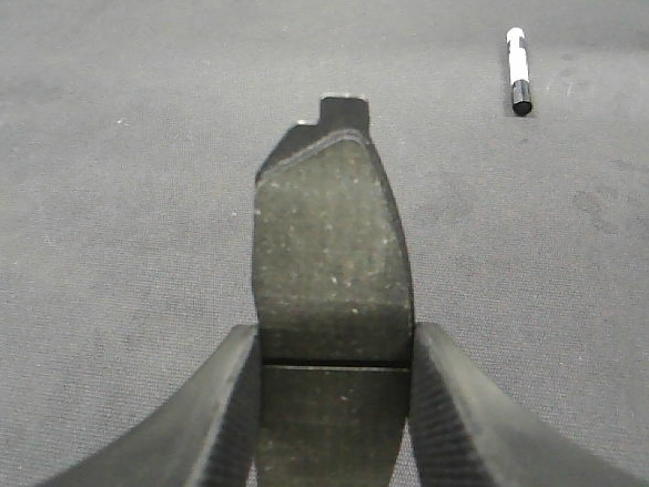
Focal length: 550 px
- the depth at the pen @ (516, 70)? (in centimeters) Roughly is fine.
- about 52 centimeters
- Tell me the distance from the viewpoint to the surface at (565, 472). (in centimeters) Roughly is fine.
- about 7 centimeters
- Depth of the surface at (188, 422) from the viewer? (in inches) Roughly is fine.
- about 3 inches
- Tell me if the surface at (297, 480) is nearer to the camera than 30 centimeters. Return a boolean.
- true
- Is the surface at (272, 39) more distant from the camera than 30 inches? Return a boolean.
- false
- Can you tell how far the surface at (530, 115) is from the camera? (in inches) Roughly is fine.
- about 19 inches
